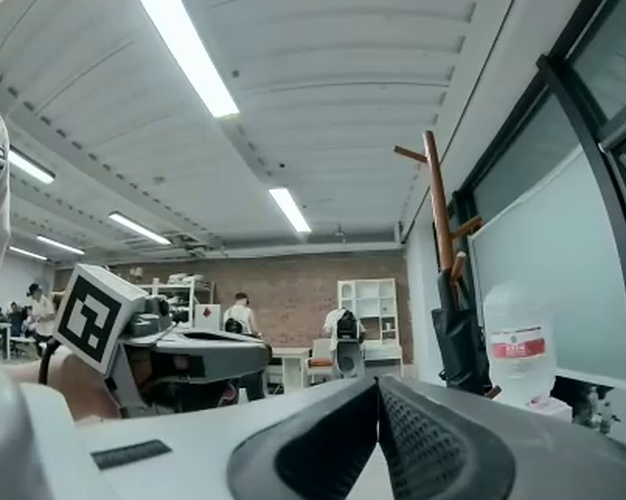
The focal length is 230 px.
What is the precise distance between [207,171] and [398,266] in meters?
3.46

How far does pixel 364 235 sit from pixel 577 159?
376.4 centimetres

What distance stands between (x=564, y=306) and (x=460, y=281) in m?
1.22

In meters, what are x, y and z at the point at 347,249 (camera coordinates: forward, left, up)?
(4.448, -0.641, 0.017)

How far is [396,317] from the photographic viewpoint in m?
3.86

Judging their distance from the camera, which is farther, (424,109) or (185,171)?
(185,171)

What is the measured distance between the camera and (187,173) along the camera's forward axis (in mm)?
2852

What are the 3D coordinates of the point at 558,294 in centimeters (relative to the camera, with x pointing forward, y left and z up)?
(88.3, -142.2, -25.8)

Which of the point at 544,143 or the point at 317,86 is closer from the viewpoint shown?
the point at 544,143

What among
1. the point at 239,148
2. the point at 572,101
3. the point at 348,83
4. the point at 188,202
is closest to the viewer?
the point at 572,101

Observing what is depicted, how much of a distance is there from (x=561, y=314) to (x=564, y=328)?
0.291ft

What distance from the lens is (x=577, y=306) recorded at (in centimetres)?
72.7

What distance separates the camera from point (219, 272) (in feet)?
16.71

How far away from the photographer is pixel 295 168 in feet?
8.95

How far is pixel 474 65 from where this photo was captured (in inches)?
42.64

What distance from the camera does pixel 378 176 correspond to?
276.0 cm

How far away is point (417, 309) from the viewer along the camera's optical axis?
342.1 centimetres
